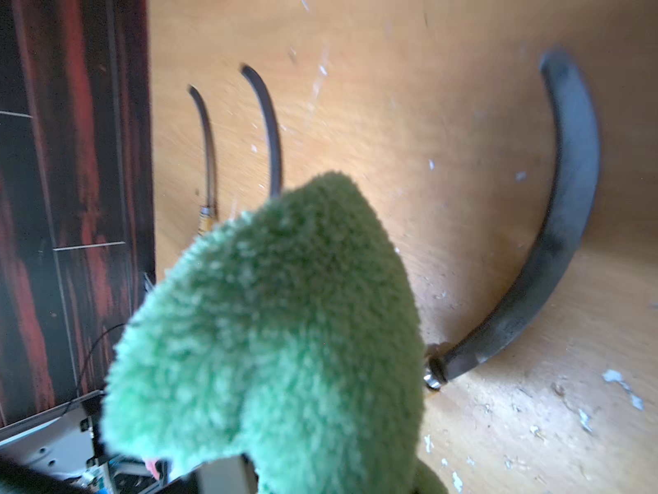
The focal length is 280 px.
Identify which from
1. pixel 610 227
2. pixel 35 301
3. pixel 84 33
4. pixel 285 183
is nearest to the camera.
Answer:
pixel 610 227

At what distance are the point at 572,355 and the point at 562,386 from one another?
0.016 m

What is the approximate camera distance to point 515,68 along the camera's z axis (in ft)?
0.431

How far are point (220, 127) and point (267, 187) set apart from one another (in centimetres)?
12.4

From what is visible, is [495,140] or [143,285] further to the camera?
[143,285]

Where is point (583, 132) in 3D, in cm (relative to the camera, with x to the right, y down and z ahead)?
(11.0, -4.6, 11.7)

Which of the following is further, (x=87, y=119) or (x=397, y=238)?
(x=87, y=119)

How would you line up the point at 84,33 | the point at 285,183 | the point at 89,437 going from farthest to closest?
the point at 84,33
the point at 89,437
the point at 285,183

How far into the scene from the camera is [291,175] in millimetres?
259

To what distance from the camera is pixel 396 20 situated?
0.559 ft

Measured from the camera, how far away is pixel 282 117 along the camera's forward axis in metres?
0.258

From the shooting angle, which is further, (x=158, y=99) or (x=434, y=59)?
(x=158, y=99)

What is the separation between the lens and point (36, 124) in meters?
0.483

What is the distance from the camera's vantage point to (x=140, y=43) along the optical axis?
54.0cm

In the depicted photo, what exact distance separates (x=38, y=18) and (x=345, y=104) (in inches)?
23.00

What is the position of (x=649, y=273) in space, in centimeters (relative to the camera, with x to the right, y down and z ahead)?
(12.9, 1.0, 10.9)

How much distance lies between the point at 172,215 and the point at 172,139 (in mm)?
123

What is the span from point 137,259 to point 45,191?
0.680 feet

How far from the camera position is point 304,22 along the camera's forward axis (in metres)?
0.225

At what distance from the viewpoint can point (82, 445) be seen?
353 millimetres

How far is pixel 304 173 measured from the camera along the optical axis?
24.6 cm

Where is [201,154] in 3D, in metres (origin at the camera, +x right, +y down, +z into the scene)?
(-0.180, -0.122, 0.393)

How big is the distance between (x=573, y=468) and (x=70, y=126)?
30.33 inches
